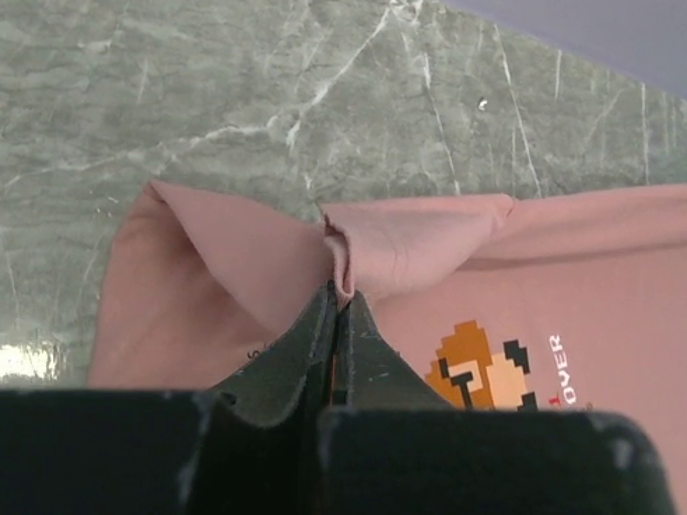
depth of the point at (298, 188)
Approximately 35.2 cm.
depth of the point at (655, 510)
Approximately 3.0 cm.
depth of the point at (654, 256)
Approximately 53.4 cm.
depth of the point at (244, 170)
Approximately 33.5 cm.
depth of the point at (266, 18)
Approximately 36.7 cm.
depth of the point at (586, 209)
Approximately 44.1 cm.
